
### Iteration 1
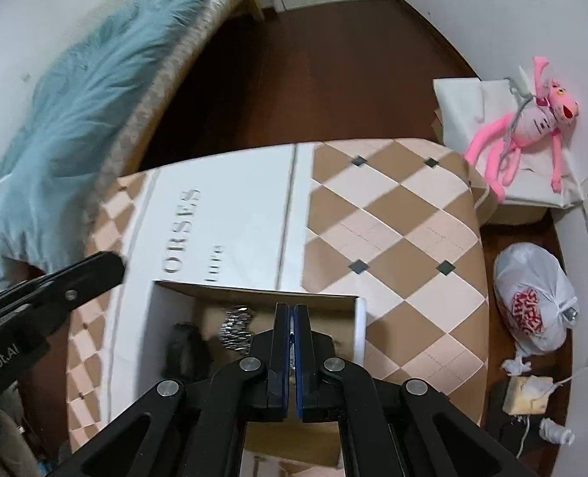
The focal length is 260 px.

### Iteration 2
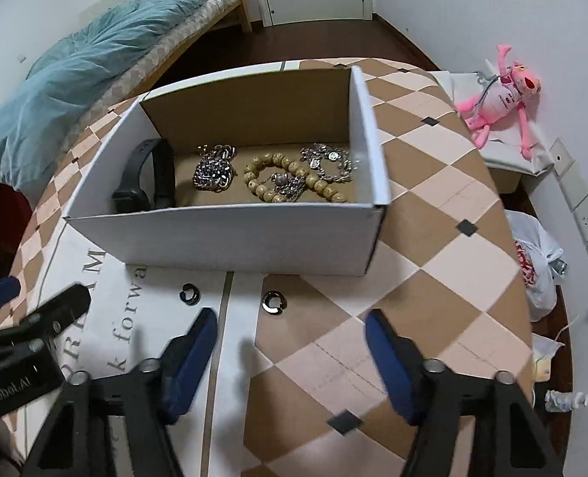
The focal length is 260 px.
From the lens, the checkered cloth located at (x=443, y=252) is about 151 millimetres away.
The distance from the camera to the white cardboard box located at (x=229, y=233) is 117 millimetres.
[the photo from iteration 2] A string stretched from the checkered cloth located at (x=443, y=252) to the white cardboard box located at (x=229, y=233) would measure 131 millimetres.
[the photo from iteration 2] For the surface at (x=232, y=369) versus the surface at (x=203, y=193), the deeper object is the surface at (x=203, y=193).
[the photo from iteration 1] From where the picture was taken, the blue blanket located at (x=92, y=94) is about 410 millimetres away.
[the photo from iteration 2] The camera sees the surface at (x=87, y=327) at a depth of 156 millimetres.
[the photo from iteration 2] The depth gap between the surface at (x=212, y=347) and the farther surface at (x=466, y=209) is 62 millimetres.
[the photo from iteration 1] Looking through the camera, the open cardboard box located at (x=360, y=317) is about 155 millimetres away.
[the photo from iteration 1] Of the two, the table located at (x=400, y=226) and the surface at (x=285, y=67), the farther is the surface at (x=285, y=67).
